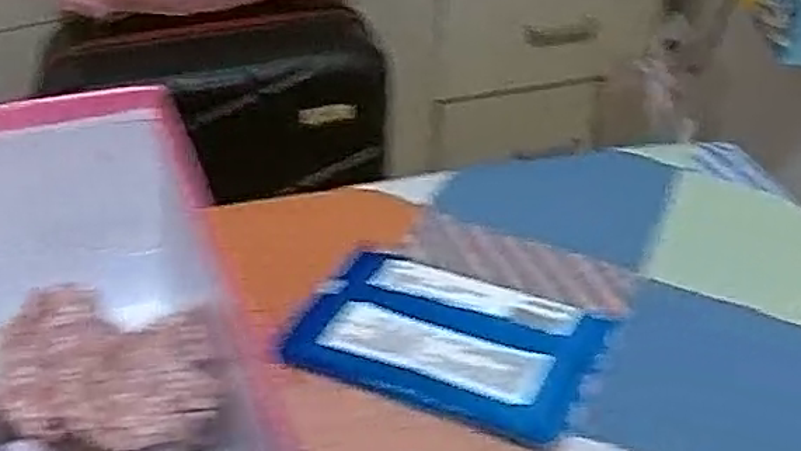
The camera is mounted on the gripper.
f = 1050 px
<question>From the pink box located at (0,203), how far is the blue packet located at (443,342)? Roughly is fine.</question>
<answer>20 cm</answer>
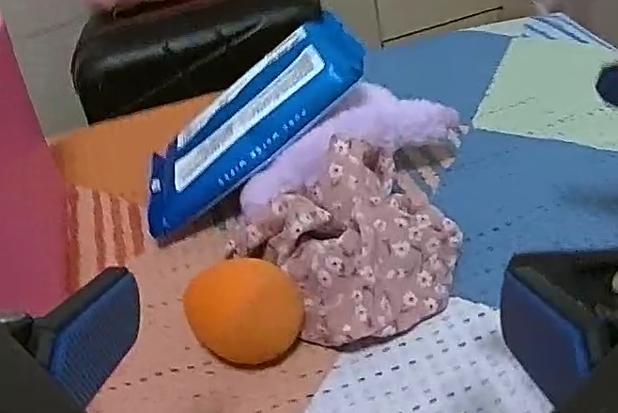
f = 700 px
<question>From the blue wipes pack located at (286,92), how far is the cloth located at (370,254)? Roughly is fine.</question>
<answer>9 cm</answer>
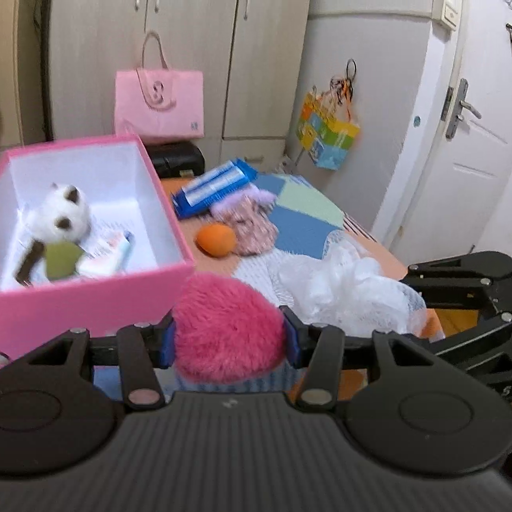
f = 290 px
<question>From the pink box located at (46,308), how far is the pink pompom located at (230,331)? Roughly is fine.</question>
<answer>13 cm</answer>
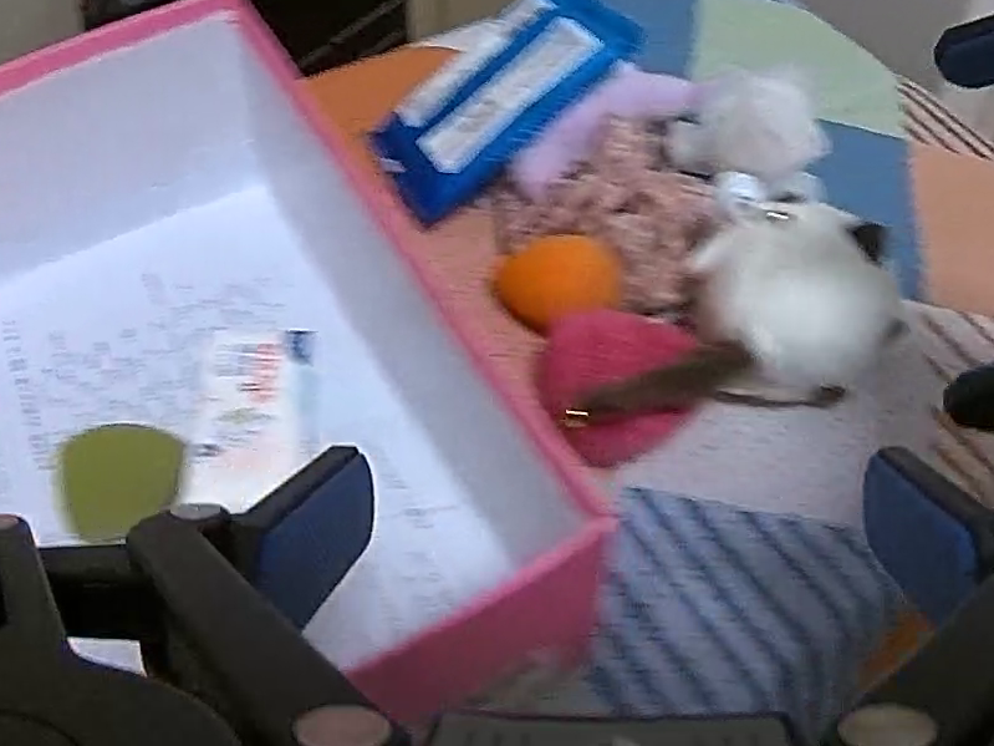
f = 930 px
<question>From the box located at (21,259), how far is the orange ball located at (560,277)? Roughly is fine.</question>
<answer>26 cm</answer>
